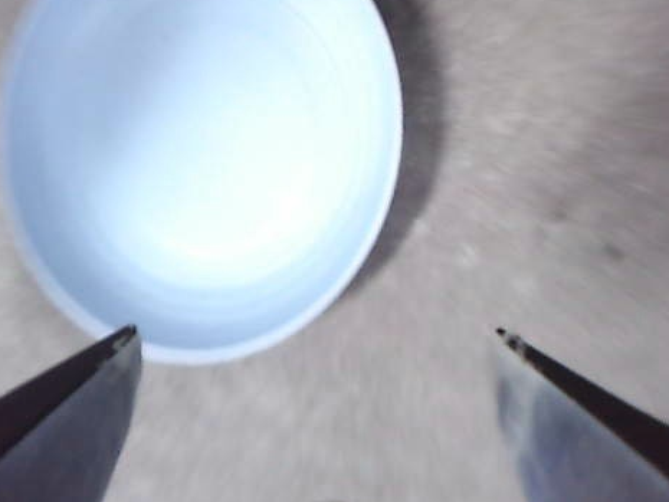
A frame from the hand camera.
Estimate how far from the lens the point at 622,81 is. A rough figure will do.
About 10 in
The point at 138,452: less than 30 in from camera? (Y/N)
Y
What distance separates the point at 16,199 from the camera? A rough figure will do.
About 12 in
